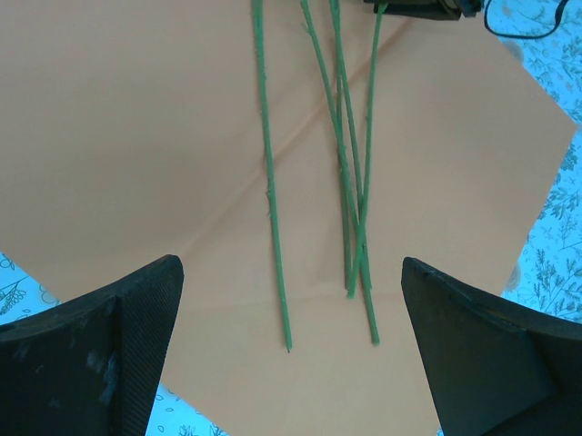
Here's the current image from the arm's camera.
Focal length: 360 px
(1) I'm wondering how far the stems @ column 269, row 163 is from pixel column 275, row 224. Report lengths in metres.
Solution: 0.056 m.
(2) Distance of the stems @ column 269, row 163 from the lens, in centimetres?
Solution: 32.1 cm.
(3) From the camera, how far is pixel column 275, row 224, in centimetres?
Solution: 31.2 cm.
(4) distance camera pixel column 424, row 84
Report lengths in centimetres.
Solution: 41.0 cm.
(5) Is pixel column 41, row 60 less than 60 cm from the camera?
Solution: Yes.
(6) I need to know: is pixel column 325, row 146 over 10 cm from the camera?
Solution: Yes.
